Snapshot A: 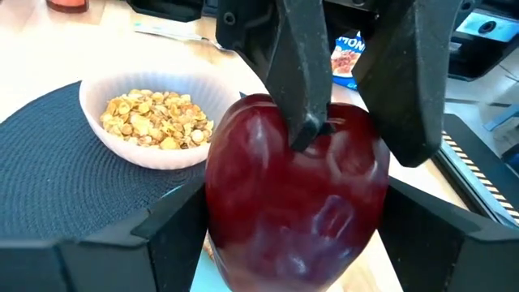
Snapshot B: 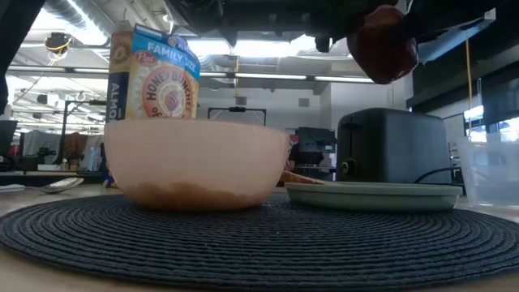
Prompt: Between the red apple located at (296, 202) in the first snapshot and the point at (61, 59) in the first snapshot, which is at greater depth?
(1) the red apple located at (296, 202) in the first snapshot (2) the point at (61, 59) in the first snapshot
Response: (2)

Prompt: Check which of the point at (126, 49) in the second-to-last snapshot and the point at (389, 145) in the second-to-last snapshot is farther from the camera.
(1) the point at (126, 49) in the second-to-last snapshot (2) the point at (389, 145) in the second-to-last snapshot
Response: (1)

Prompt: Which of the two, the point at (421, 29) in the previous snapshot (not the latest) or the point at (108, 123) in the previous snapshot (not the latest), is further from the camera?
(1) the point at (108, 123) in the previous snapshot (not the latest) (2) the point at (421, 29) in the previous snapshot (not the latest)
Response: (1)

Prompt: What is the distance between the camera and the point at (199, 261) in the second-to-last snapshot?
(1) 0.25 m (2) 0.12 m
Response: (1)

